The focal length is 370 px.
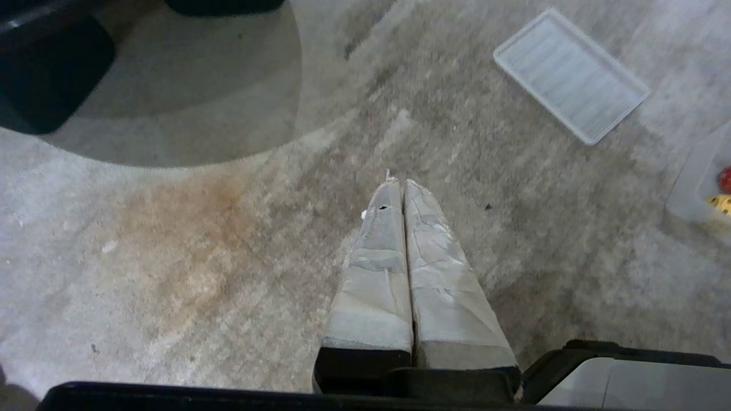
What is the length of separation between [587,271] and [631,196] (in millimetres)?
169

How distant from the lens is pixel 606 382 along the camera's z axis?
1.213 feet

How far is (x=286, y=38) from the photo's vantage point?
0.76 metres

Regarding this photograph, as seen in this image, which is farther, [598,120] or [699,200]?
[598,120]

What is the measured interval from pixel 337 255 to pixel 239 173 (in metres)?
0.24

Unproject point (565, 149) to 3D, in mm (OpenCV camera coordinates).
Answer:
(378, -115, 697)

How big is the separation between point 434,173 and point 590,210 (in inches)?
11.33

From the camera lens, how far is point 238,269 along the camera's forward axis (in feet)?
2.10

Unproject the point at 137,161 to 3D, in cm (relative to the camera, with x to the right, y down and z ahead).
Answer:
(-42.5, -9.3, 69.2)

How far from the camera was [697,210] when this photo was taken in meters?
0.64

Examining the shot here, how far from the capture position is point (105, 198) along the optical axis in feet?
2.21

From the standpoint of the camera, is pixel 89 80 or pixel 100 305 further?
pixel 89 80

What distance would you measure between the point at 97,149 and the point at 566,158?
2.892ft

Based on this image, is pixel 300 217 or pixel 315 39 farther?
pixel 315 39

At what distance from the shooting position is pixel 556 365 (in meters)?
0.40

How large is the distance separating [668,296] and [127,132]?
1020mm

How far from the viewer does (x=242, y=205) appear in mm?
669

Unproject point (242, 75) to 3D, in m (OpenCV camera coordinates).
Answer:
(-0.244, -0.270, 0.737)

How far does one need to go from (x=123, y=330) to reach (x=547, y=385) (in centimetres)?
63.7

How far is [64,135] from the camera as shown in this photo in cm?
70.6

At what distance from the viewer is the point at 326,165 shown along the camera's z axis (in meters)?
0.69
